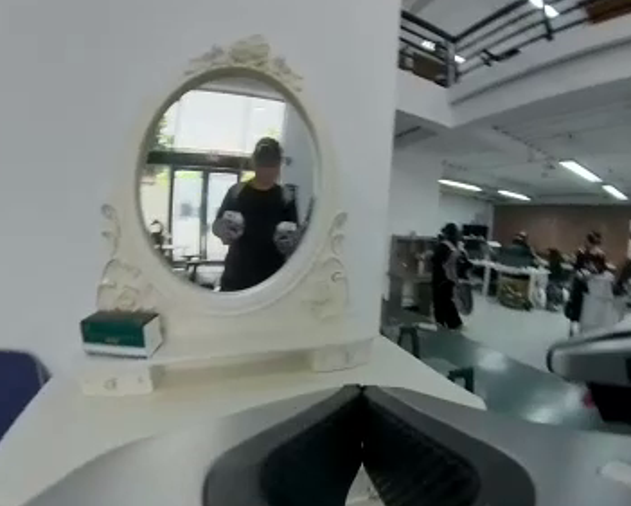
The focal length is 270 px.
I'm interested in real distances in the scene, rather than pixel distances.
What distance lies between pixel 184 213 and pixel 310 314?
1.342 feet

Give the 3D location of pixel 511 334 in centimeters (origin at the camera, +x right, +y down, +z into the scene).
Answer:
(260.4, 109.8, 298.4)

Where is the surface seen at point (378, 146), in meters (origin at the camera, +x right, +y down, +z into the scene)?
(0.183, -0.321, 0.772)

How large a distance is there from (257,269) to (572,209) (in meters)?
6.514

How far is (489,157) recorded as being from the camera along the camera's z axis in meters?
3.972

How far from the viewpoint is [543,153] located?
351.0 centimetres

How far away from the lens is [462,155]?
416.1 cm

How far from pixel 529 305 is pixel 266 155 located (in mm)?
5743

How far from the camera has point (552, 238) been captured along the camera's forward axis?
14.491 feet

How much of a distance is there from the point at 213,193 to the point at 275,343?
39.3 cm

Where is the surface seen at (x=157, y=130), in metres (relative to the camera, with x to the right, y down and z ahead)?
(-0.377, -0.285, 0.582)

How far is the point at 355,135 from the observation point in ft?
2.415

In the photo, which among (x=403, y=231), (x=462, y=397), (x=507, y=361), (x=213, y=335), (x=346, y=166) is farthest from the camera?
(x=403, y=231)

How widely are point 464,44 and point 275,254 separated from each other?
386.2cm

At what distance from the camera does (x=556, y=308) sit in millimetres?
4077

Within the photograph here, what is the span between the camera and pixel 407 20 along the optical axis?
8.470ft

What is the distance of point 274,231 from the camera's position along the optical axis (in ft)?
2.317

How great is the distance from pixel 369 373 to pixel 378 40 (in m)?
1.001

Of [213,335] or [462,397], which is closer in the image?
[462,397]

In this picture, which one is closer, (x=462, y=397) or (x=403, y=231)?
(x=462, y=397)

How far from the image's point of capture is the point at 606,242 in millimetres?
3483

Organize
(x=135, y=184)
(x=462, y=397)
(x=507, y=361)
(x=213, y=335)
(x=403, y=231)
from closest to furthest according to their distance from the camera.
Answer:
(x=462, y=397) → (x=135, y=184) → (x=213, y=335) → (x=507, y=361) → (x=403, y=231)

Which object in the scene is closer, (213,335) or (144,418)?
(144,418)
